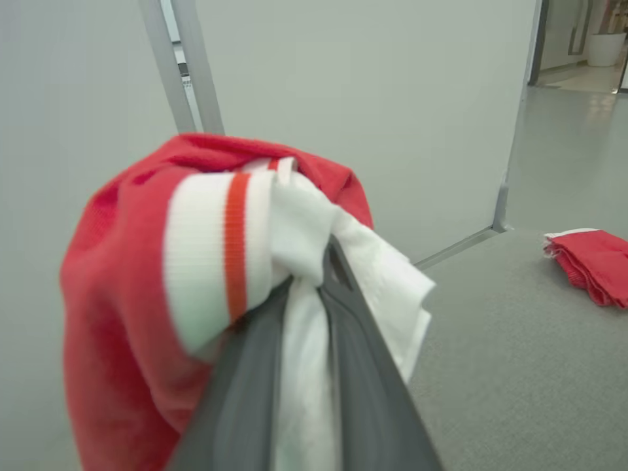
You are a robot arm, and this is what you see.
From the surface at (409, 121) to the surface at (375, 195) it is 20 centimetres.
From the surface at (260, 57) to the surface at (596, 261) it is 66 centimetres.
From the surface at (275, 20) to the surface at (613, 244) it is 70 centimetres.
Looking through the camera, the surface at (101, 65) is about 46 centimetres away.
Along the optical axis, the surface at (409, 121) is offset behind the surface at (596, 261) by 29 centimetres.
The distance between the lens and the surface at (260, 57) is 57 centimetres.
The camera's distance to the surface at (275, 20) comes out to 56 centimetres.
